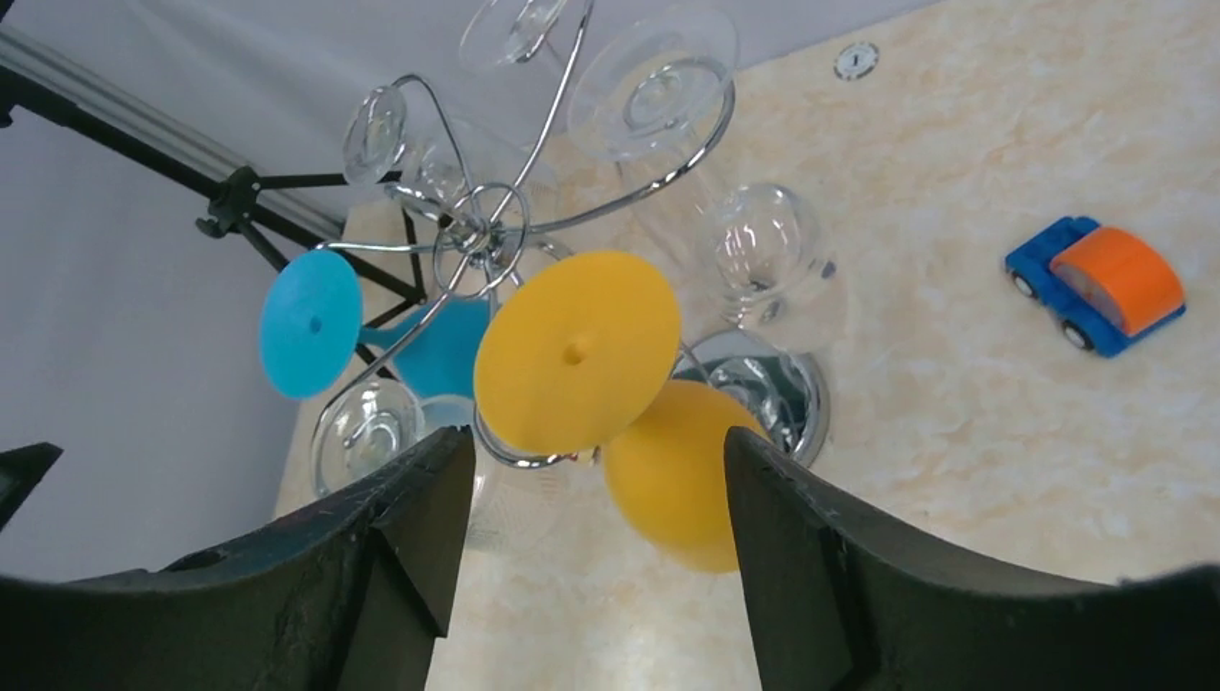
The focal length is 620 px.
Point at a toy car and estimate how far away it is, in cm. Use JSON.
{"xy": [1086, 267], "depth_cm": 36.8}
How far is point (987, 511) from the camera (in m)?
0.415
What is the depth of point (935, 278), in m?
0.483
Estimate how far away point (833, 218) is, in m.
0.545
